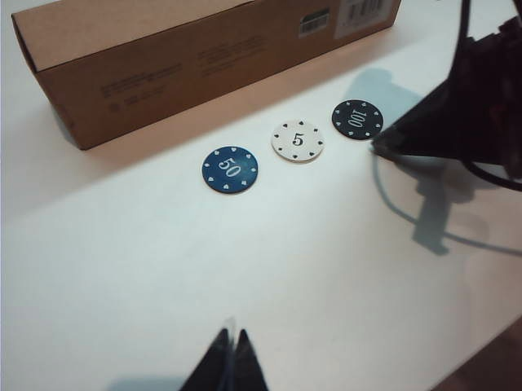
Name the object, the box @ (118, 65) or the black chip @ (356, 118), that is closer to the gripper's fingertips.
the box
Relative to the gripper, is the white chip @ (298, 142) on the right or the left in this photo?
right
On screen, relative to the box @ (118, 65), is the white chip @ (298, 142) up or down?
down
